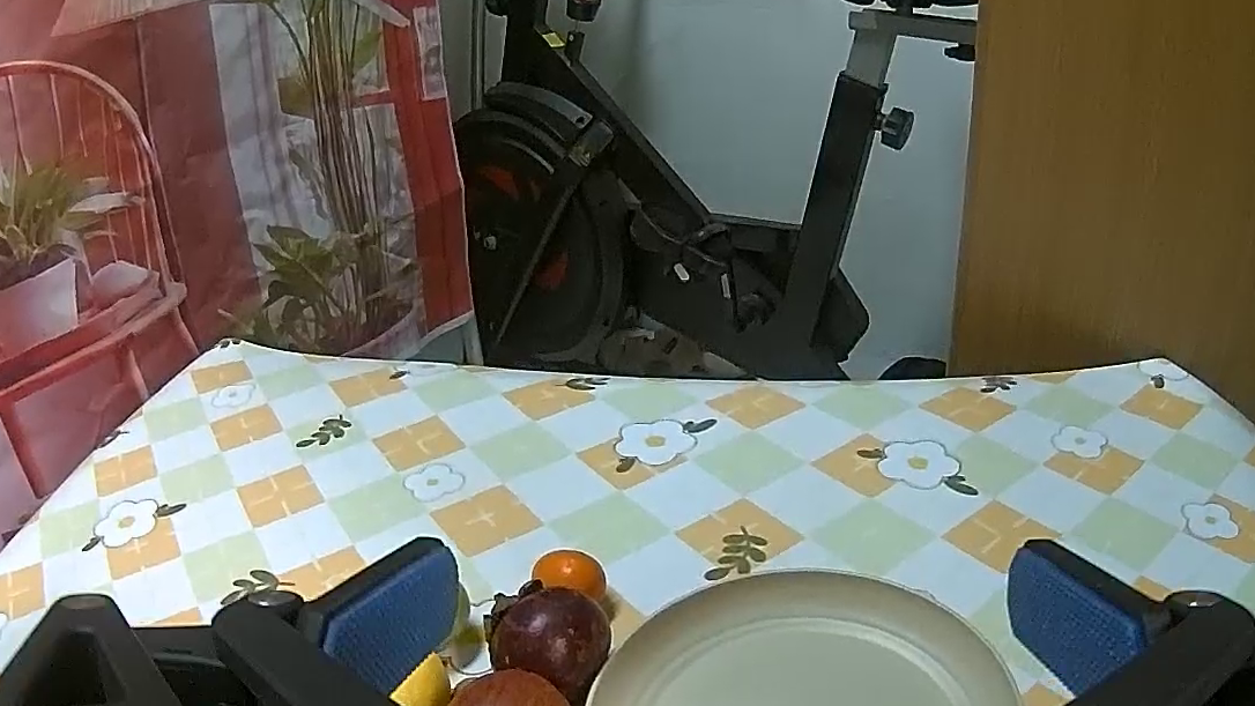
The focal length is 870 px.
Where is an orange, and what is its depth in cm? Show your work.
Pixel: (569, 569)
Edges: (536, 561), (607, 582)
Size in the image = sqrt((607 - 536)**2 + (582 - 561)**2) = 74 px
Actual size ~ 4.0 cm
Depth = focal length * actual size / size in the image = 870 * 4.0 / 74 = 47.0 cm
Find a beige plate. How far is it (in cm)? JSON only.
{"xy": [801, 681], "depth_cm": 40.2}
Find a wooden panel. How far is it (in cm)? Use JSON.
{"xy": [1151, 36], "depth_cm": 58.0}
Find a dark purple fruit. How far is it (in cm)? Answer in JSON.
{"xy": [549, 631], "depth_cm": 37.3}
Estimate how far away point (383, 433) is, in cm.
60.8
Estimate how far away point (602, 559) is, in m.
0.493
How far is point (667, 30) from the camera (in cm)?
149.9
